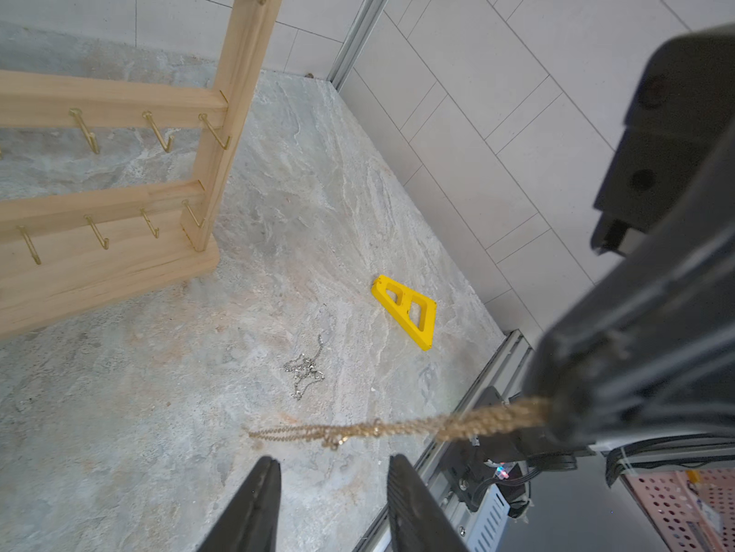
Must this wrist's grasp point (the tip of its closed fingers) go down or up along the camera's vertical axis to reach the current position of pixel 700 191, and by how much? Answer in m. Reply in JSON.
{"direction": "up", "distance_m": 0.067}

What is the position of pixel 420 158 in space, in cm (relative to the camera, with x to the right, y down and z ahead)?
(11.5, -25.0, 73.4)

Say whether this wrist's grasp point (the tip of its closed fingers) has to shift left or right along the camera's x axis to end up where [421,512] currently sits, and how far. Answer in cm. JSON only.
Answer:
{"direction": "right", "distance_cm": 2.2}

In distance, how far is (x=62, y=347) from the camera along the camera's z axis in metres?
0.23

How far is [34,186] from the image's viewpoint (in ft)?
0.91

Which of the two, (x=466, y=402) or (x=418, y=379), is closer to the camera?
(x=418, y=379)

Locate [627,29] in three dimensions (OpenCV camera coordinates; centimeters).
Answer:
(37.8, -33.9, 51.7)

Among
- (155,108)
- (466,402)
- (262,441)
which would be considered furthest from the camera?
(466,402)

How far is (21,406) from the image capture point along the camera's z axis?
0.668 ft

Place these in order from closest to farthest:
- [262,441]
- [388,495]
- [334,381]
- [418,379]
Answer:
[388,495], [262,441], [334,381], [418,379]

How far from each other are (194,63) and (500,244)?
657 millimetres

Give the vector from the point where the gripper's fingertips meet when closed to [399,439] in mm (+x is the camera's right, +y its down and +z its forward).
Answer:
(49, 142, 301)

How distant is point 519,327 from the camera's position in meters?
0.70

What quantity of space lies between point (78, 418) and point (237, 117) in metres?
0.26

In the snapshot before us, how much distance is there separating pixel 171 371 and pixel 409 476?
28.2 centimetres

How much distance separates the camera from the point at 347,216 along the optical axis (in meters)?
0.55

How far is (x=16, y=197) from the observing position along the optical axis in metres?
0.27

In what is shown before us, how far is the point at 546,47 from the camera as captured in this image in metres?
0.57

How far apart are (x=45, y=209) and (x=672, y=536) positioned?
1.01 m

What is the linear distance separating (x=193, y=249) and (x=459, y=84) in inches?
23.35

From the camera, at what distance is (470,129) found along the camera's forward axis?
0.66m

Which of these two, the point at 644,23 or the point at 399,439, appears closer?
the point at 399,439

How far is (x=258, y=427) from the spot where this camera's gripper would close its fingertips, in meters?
0.25

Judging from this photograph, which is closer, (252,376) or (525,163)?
(252,376)

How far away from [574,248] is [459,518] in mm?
480

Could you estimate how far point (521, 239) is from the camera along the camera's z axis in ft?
2.17

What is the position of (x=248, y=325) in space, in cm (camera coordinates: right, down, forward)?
(-14.0, 5.5, 34.4)
